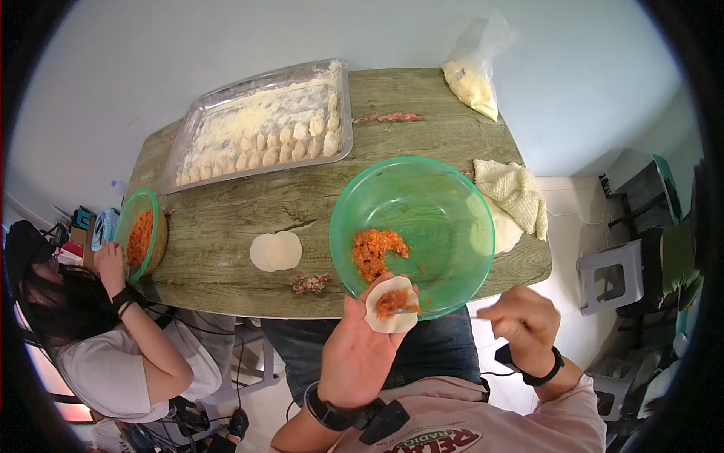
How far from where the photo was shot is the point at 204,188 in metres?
0.454

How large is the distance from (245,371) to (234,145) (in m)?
1.098

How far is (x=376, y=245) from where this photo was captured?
13.98 inches

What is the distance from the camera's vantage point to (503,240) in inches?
14.05

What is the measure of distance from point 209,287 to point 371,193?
1.189 feet

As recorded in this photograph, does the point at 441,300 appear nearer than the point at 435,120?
Yes

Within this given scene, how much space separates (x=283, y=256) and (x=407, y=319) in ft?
0.788

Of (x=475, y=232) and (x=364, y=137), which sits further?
(x=364, y=137)

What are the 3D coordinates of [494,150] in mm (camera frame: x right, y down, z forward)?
(302, -146, 428)

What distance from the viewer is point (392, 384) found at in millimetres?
330

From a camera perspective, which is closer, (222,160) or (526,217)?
(526,217)

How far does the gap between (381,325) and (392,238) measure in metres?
0.156

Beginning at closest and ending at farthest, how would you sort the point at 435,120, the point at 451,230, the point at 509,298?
the point at 509,298 → the point at 451,230 → the point at 435,120

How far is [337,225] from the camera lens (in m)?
0.317

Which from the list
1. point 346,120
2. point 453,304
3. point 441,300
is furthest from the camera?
point 346,120

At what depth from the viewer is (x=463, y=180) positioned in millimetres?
329

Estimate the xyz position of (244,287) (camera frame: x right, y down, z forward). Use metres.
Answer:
(-0.205, 0.127, 0.372)

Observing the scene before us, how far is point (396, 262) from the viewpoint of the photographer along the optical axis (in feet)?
1.204

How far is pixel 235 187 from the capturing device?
1.467 feet

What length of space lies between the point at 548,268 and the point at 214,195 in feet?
2.373

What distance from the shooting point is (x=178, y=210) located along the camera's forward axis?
0.442 meters

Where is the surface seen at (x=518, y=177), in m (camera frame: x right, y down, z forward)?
(0.303, -0.076, 0.354)

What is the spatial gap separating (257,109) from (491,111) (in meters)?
0.594
